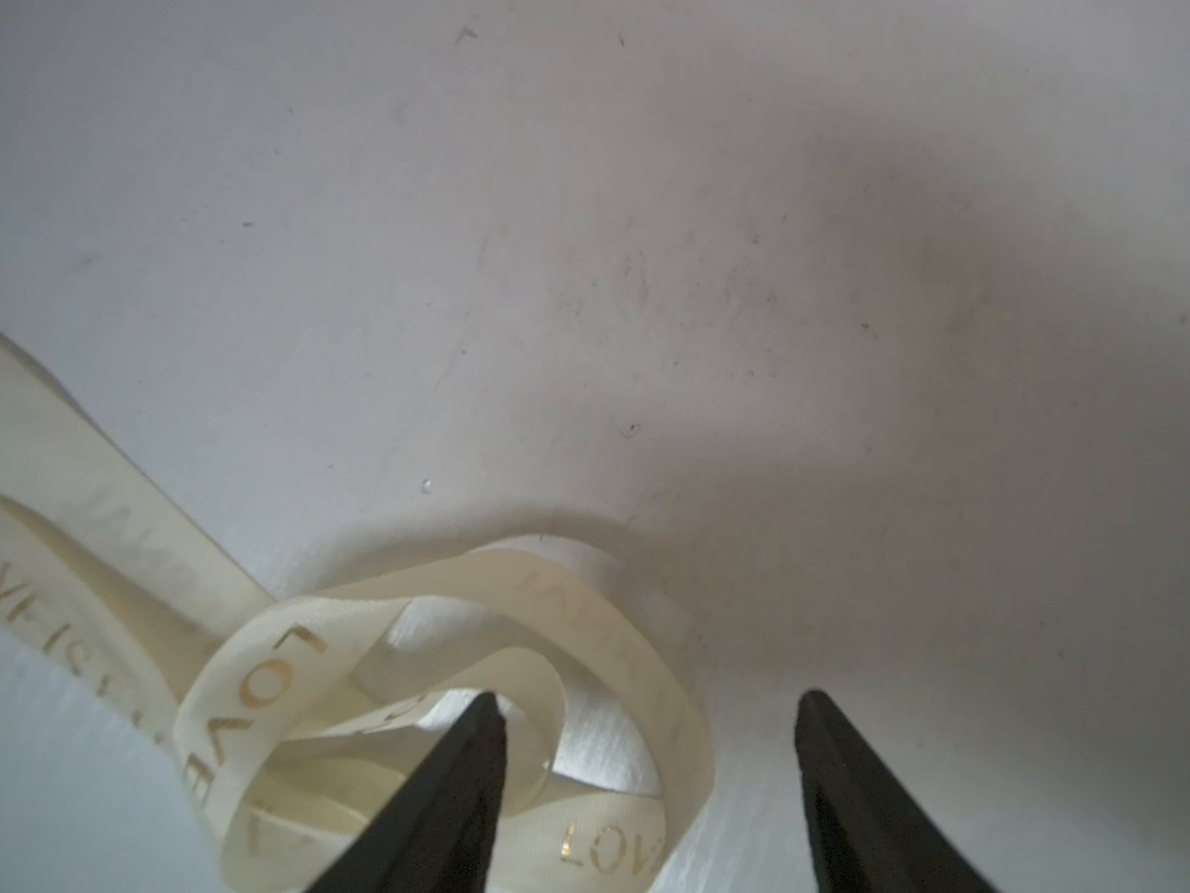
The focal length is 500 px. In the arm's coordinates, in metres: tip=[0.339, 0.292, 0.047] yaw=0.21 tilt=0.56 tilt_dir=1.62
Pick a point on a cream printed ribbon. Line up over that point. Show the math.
Cream printed ribbon: at (63, 547)
Spot straight below the gripper: (634, 665)
Offset right in the image ≈ -0.132 m
Offset up in the image ≈ 0.028 m
Image right, in the arm's axes = (cos(yaw), sin(yaw)) = (cos(0.21), sin(0.21)) = (0.978, 0.208)
Image up, in the arm's axes = (-sin(yaw), cos(yaw)) = (-0.208, 0.978)
Move = offset right * image right + offset up * image up = -0.132 * (0.978, 0.208) + 0.028 * (-0.208, 0.978) = (-0.135, 0.000) m
Target = tip + move = (0.339, 0.292) + (-0.135, 0.000) = (0.204, 0.292) m
Distance to move = sqrt((-0.135)^2 + 0.000^2) = 0.135 m
Lined up before moving (within 0.02 m)? 0.135 >= 0.02, so no
